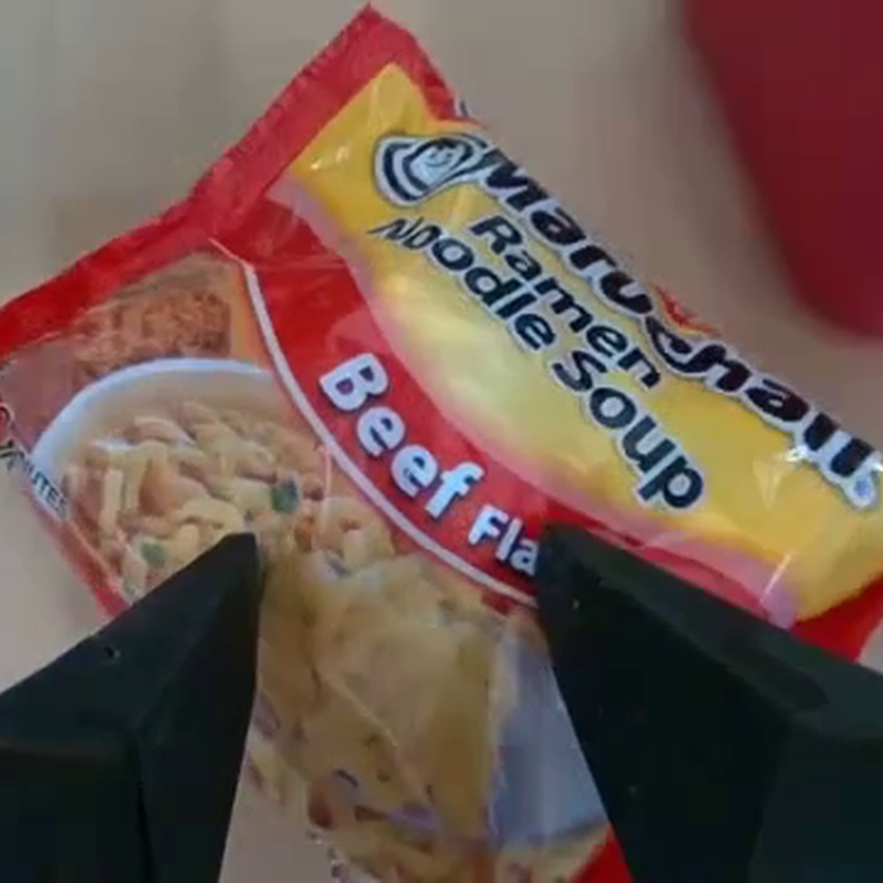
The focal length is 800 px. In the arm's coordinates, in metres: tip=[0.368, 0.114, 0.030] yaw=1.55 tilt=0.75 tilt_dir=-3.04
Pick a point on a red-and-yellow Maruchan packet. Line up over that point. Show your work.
Red-and-yellow Maruchan packet: pixel (356, 366)
Going straight down, the gripper lands at: (404, 579)
Error right in the picture: about -0.006 m
Error up in the picture: about 0.029 m
Picture right, in the arm's axes = (cos(yaw), sin(yaw)) = (cos(1.55), sin(1.55)) = (0.021, 1.000)
Picture up, in the arm's axes = (-sin(yaw), cos(yaw)) = (-1.000, 0.021)
Move = error right * picture right + error up * picture up = -0.006 * (0.021, 1.000) + 0.029 * (-1.000, 0.021) = (-0.029, -0.005) m
Goal = tip + move = (0.368, 0.114) + (-0.029, -0.005) = (0.339, 0.109) m
Distance to move = sqrt((-0.029)^2 + (-0.005)^2) = 0.029 m
Already lined up (within 0.02 m)? 0.029 >= 0.02, so no
